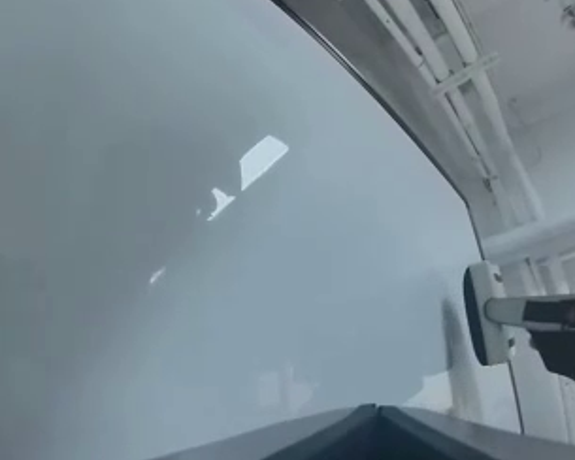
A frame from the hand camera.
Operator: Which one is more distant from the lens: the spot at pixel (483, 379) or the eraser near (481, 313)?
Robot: spot at pixel (483, 379)
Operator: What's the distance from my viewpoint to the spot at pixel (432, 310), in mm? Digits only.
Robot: 254
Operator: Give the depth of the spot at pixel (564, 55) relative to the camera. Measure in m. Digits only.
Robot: 1.365
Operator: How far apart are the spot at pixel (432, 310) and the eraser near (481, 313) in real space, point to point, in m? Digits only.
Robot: 0.052
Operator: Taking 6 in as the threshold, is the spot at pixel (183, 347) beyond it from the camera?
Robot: No
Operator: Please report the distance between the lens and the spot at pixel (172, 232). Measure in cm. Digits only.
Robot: 12.3
